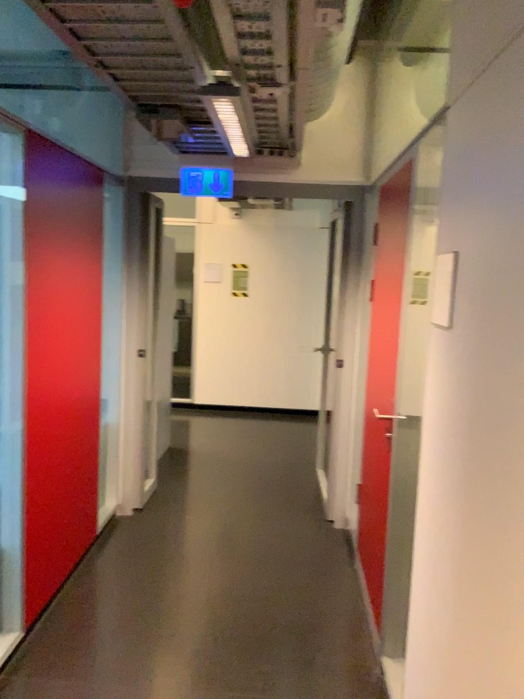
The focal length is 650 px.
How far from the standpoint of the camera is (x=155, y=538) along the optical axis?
391cm

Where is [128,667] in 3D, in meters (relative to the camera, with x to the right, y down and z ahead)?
(-0.54, 1.29, 2.67)

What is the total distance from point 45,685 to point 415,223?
2273 millimetres

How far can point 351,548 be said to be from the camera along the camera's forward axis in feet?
11.3

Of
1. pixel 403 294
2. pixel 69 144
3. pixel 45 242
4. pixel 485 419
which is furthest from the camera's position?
pixel 69 144

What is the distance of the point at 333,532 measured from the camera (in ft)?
13.4

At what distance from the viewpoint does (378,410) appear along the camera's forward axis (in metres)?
3.27

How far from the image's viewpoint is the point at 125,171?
405cm

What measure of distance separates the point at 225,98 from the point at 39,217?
91 centimetres

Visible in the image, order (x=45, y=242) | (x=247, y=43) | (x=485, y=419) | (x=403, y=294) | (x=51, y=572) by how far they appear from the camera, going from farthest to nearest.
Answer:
(x=51, y=572) > (x=45, y=242) > (x=403, y=294) > (x=247, y=43) > (x=485, y=419)

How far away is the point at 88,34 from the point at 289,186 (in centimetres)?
222

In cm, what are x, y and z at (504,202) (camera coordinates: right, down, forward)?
(51, -31, 138)

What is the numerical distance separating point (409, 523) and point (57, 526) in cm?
163

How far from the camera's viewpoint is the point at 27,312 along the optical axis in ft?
8.81

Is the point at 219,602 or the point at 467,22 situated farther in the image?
the point at 219,602

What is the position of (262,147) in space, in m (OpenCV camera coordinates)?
(0.00, -1.05, 3.38)

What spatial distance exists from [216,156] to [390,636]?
105 inches

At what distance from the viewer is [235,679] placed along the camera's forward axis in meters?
2.63

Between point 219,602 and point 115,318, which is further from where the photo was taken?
point 115,318

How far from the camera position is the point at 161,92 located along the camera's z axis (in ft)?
8.53

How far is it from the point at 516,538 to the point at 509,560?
6cm

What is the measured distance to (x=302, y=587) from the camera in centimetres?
338

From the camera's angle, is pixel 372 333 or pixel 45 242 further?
pixel 372 333
